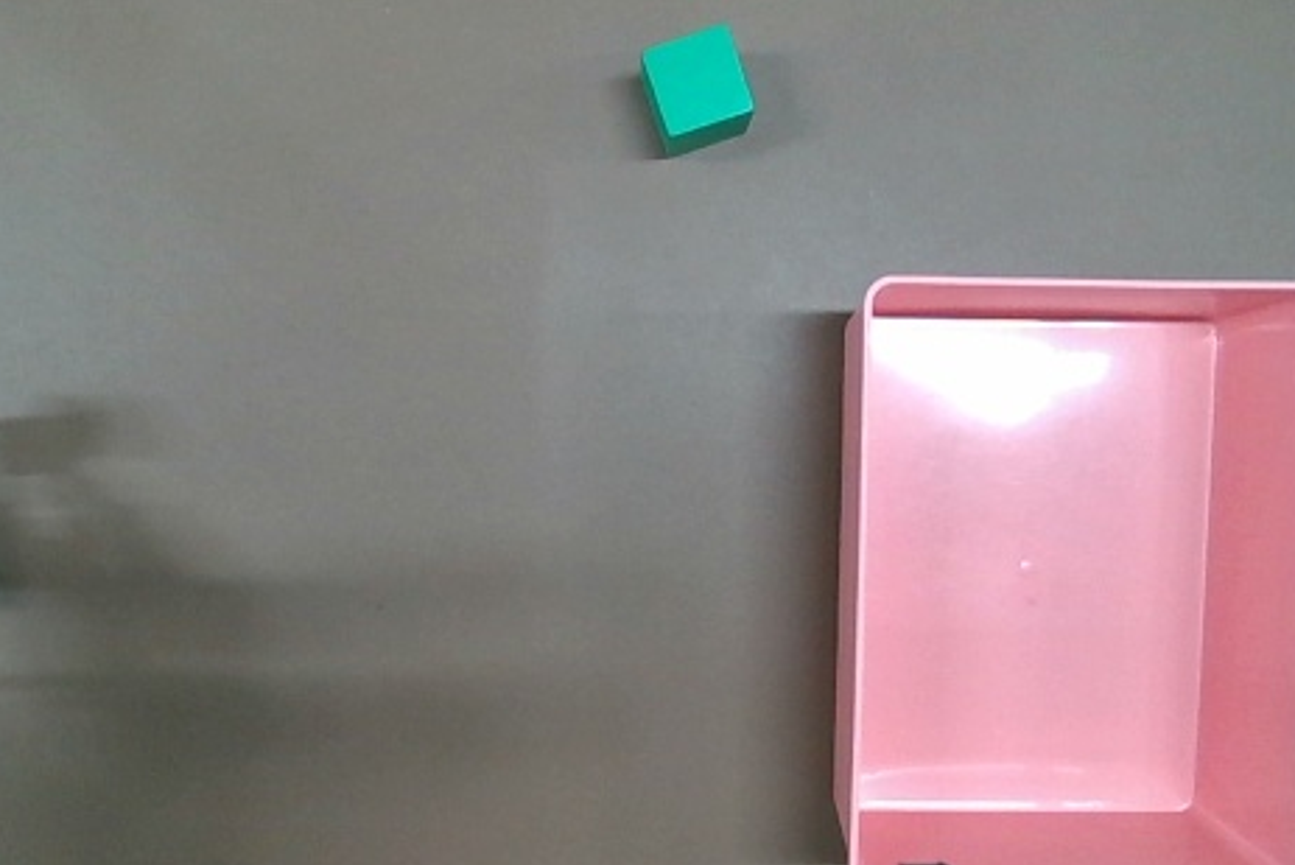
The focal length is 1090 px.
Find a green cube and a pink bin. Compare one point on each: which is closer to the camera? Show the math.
Green cube: pixel (695, 79), depth ≈ 58.4 cm
Pink bin: pixel (1086, 468), depth ≈ 64.4 cm
Comparison: 58.4 < 64.4
Closer to the camera: green cube
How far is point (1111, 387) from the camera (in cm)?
64.1
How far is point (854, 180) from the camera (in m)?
0.633
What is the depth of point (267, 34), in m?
0.627
